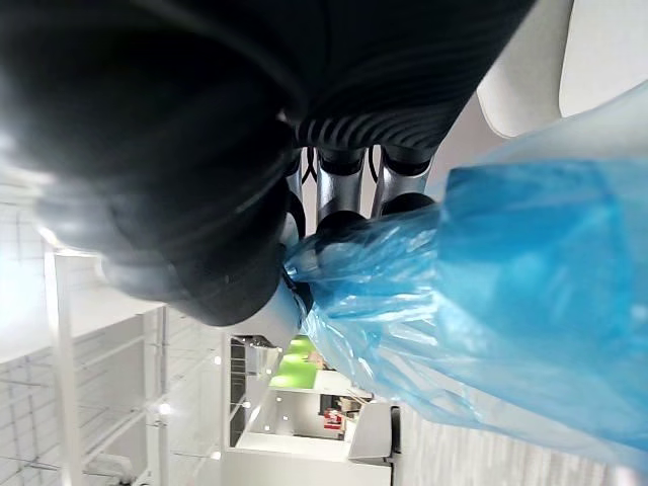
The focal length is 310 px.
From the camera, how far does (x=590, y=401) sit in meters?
0.066

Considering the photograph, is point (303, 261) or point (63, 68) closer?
point (63, 68)

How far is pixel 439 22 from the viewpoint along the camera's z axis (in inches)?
1.83

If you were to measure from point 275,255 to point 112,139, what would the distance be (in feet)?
0.136

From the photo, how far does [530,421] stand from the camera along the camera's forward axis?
7.9cm

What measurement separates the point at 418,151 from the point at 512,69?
2.712 feet

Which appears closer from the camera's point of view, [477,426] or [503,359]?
[503,359]

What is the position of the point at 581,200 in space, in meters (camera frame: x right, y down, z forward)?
(0.053, -0.011, 0.060)

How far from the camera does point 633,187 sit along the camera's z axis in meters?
0.058

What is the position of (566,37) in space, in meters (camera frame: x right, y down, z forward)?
(0.538, -0.464, 0.636)

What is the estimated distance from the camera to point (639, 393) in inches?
2.41

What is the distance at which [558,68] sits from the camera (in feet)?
2.191

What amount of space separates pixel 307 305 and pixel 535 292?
6.7 cm

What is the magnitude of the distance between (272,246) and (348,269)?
33mm

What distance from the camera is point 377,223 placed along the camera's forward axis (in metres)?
0.098

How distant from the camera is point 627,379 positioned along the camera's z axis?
6.1 cm

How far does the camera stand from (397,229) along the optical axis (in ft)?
0.287

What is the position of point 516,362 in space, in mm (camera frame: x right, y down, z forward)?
(45, 24, 68)

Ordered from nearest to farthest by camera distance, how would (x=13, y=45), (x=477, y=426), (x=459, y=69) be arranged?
1. (x=13, y=45)
2. (x=459, y=69)
3. (x=477, y=426)

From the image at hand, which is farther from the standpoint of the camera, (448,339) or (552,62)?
(552,62)

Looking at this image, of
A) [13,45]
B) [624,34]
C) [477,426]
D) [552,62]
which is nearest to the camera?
[13,45]
